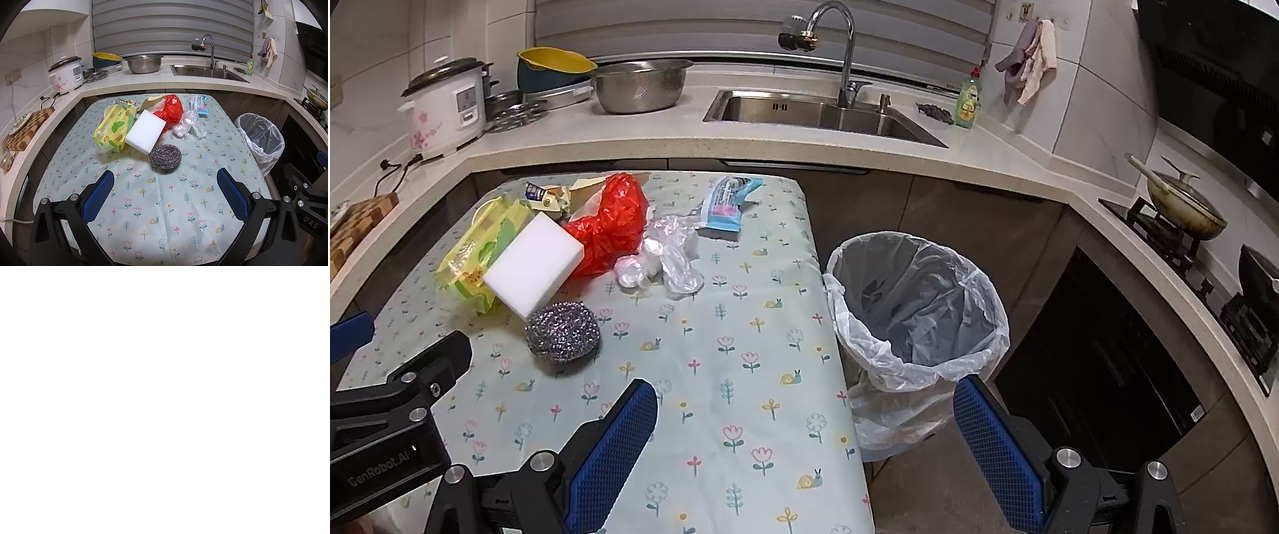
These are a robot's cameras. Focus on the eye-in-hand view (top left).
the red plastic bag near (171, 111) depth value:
365mm
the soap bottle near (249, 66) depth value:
899mm
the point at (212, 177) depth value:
271mm
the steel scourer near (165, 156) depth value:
286mm
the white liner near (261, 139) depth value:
498mm
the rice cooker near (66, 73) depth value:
536mm
